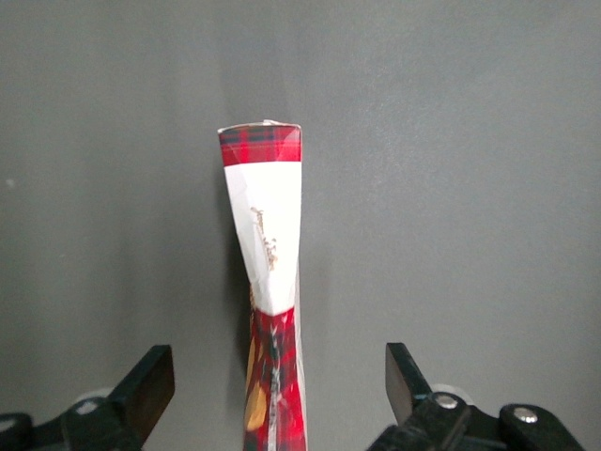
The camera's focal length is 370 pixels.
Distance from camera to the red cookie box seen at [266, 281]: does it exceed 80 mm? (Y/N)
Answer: Y
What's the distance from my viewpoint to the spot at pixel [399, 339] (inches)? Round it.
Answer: 12
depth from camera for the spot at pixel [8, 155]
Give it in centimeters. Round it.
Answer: 28
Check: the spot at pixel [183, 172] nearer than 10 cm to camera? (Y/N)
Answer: N
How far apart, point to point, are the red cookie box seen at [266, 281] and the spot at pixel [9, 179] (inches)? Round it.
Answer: 9
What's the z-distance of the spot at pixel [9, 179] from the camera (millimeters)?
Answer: 279
